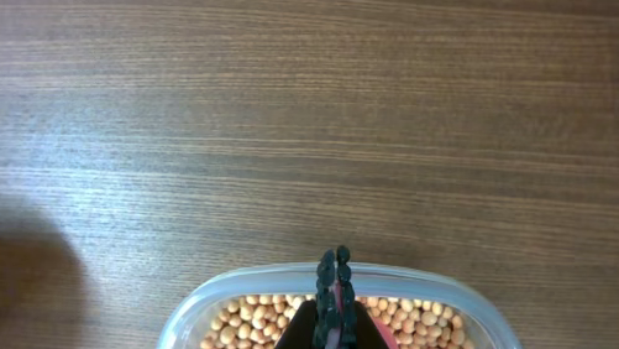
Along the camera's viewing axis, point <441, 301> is 0.165 metres out.
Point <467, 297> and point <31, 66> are 0.322 metres apart.
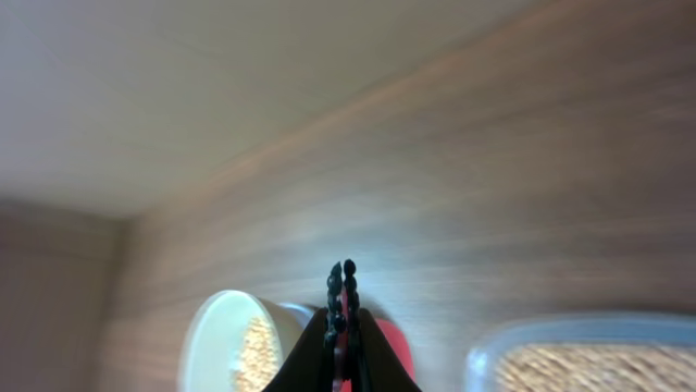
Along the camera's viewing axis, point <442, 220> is 0.347 metres out.
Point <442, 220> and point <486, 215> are 0.044 metres apart.
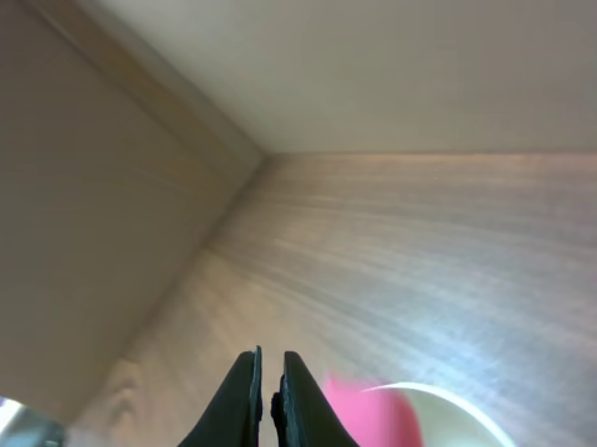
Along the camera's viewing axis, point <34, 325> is 0.811 metres out.
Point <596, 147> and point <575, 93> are 0.064 metres apart.
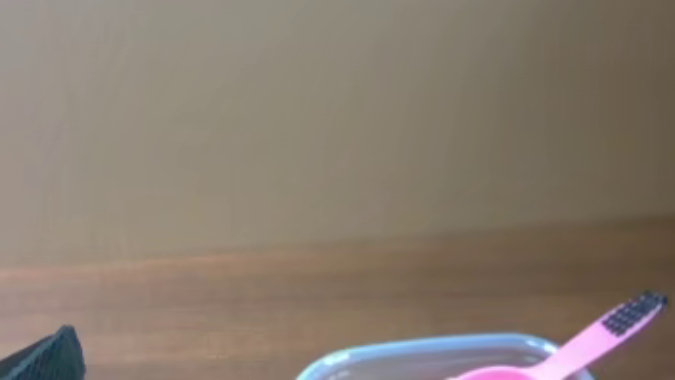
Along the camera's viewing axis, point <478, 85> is 0.607 metres out.
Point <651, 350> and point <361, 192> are 0.305 metres apart.
